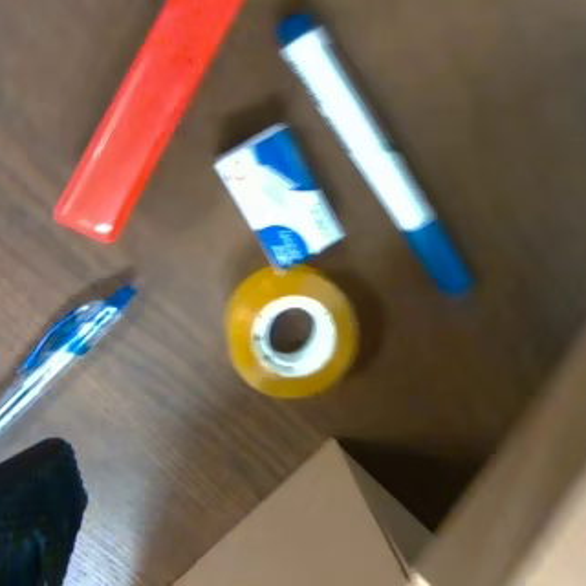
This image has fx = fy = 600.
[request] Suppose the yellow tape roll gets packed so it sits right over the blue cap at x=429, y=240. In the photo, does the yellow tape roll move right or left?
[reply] right
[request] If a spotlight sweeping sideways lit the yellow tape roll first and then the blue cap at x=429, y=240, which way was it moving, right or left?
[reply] right
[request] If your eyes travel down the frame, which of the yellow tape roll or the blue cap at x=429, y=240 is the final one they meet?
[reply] the yellow tape roll
